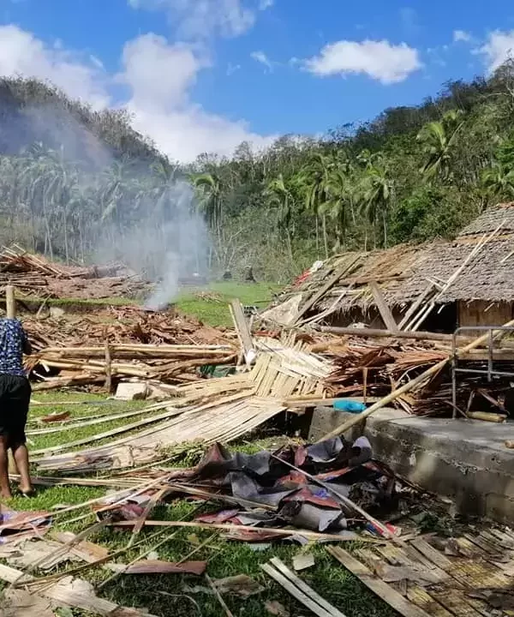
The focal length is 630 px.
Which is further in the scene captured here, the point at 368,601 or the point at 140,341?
the point at 140,341

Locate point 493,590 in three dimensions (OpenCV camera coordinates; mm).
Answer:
(1409, 1685, 3756)

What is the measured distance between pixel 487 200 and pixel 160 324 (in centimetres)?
2154

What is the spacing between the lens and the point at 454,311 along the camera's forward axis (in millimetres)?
14250

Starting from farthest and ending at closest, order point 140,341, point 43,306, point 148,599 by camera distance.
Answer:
point 43,306 > point 140,341 > point 148,599

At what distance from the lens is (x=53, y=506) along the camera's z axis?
5.20 meters

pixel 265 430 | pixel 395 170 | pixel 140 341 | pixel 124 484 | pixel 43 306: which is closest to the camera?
pixel 124 484

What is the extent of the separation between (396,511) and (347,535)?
729 millimetres

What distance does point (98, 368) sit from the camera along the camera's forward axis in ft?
38.9

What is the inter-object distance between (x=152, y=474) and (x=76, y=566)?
1867 mm

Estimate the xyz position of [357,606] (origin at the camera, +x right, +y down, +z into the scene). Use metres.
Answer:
(0.58, 1.71, 3.62)

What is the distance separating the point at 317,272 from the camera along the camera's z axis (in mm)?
18469

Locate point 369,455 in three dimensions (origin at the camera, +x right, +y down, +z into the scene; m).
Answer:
(0.96, 1.26, 5.38)

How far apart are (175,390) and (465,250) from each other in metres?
7.79

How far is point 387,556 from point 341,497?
0.68 m

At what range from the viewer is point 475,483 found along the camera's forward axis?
16.7ft

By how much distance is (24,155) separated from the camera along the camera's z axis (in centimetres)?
6606

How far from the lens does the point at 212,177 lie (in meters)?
50.9

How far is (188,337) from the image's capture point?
14.3m

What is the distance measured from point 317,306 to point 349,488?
36.2 ft

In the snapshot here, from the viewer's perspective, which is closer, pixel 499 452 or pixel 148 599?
pixel 148 599

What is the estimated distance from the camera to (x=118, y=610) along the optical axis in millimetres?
3469

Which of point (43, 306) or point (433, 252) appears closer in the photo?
point (433, 252)
